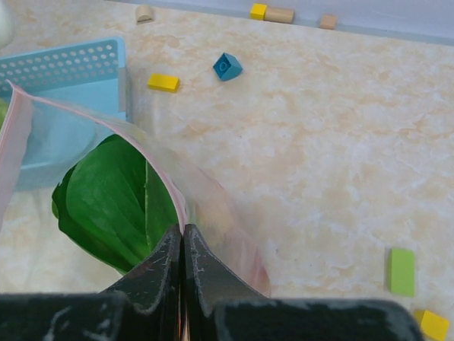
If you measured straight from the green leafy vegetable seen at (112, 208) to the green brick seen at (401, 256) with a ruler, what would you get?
It's about 37.0 centimetres.

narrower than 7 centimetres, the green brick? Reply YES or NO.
YES.

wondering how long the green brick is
I'd guess 5.4 centimetres.

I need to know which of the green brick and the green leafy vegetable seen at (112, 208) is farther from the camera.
It's the green brick.

